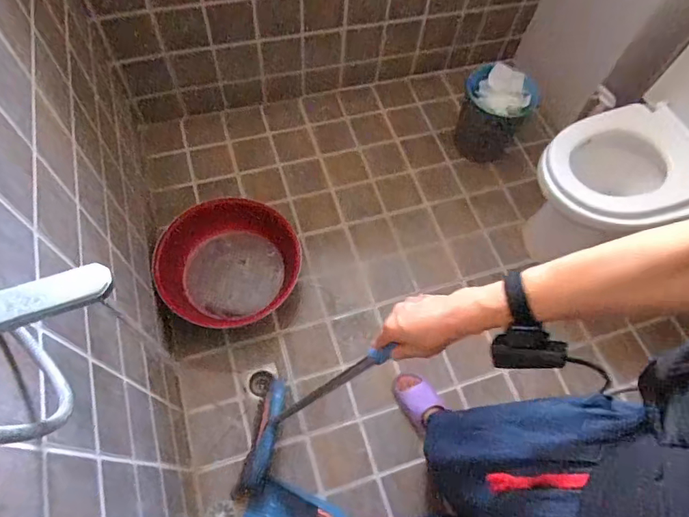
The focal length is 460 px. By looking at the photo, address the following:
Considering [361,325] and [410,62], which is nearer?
[361,325]

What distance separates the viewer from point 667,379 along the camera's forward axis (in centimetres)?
36.9

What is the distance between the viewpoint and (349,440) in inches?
45.73

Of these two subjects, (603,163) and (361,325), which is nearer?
(603,163)

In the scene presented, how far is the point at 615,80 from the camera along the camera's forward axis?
1.420m

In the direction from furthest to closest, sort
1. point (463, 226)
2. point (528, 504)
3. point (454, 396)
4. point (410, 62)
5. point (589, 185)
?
point (410, 62) → point (463, 226) → point (454, 396) → point (589, 185) → point (528, 504)

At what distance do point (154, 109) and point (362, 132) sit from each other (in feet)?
2.375

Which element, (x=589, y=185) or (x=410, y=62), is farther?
(x=410, y=62)

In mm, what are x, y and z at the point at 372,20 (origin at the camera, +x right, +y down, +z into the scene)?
(94, -784, 1503)

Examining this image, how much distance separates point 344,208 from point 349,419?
26.28 inches

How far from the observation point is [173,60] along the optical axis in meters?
1.430

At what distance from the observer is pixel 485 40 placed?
1680 millimetres

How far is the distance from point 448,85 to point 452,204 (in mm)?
542

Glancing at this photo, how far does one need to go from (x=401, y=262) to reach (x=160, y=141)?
95.2 cm

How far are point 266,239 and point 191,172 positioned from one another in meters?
0.379

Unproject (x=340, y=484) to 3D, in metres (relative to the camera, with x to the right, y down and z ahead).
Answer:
(-0.011, 0.549, 1.107)

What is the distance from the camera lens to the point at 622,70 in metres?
1.388

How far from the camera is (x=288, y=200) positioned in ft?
4.864

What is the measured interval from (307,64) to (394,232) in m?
0.686

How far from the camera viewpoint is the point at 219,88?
1548 mm

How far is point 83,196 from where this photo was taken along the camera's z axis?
2.756ft

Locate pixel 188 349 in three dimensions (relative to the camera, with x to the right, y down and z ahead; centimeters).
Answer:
(-41.1, 24.0, 120.0)

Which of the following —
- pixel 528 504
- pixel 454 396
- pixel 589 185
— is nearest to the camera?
pixel 528 504
